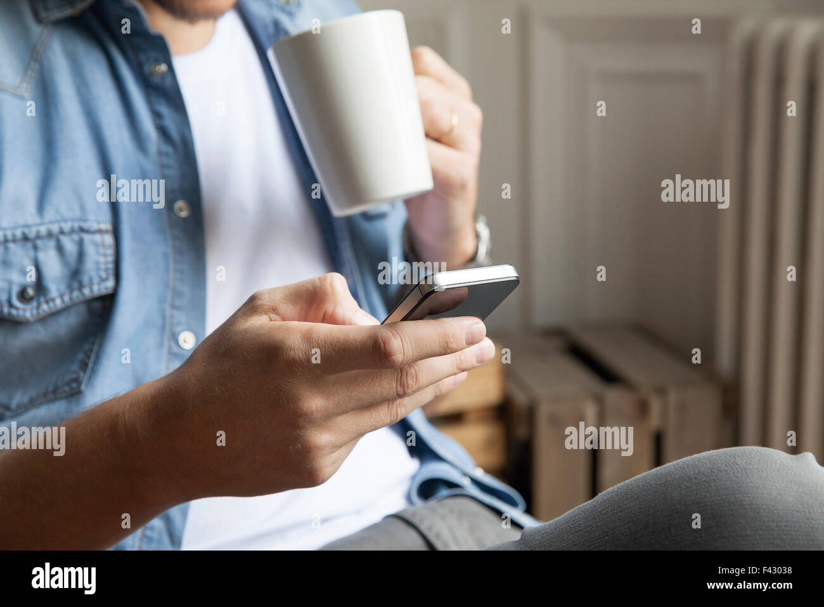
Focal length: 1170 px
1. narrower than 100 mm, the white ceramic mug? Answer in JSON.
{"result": true}
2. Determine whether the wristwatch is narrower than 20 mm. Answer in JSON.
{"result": false}
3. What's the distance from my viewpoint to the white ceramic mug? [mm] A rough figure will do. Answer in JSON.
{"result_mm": 674}
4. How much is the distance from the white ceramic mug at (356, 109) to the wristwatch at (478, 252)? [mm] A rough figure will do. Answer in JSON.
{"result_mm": 222}
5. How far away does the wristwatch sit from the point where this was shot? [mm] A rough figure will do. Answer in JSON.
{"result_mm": 866}
